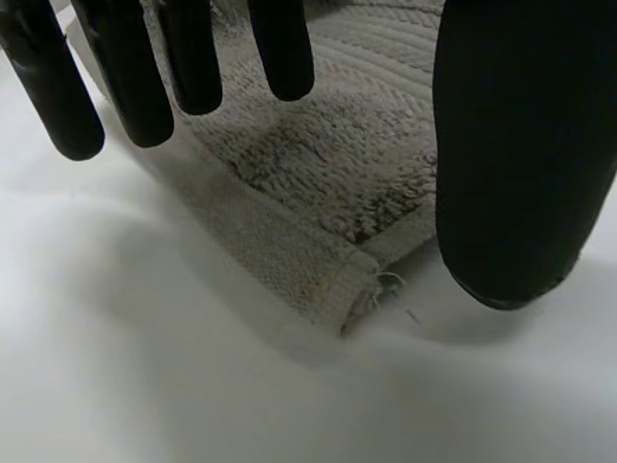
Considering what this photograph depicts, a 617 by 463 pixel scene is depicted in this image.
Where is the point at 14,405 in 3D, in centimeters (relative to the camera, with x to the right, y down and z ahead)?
(-11.3, 6.7, 20.3)

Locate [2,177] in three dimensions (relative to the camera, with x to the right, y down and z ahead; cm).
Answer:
(-18.6, -3.3, 31.6)

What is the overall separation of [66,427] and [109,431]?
0.057ft

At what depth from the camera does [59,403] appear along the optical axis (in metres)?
0.200

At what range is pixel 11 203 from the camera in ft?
0.966

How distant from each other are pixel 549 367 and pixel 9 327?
0.701 ft

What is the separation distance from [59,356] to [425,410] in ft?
0.469

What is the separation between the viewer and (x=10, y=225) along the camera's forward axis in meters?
0.280

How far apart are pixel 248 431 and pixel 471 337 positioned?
0.270 feet

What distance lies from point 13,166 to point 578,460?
322mm

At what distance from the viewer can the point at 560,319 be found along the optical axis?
19.1cm

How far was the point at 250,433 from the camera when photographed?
182mm

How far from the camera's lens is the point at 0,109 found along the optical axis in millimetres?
386

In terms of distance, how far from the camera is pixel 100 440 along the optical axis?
188 millimetres

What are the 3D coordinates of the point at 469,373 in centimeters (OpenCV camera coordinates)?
(5.2, 4.7, 18.5)

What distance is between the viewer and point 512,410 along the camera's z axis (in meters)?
0.175

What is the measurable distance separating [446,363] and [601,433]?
4.7 centimetres

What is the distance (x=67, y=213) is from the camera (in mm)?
278

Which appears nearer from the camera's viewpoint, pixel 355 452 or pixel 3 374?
pixel 355 452
